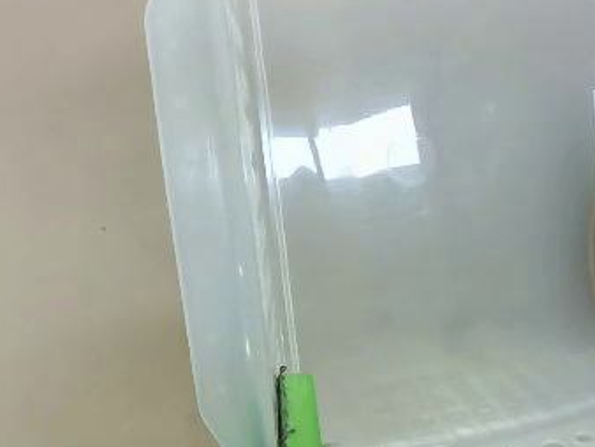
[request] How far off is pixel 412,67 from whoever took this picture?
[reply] 19.3 cm
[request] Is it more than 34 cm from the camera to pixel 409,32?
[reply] Nope
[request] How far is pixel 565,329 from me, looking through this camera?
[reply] 21.1 cm
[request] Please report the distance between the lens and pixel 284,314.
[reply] 21.1 cm
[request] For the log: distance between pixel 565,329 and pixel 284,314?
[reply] 10.0 cm
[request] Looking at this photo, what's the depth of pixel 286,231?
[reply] 20.5 cm
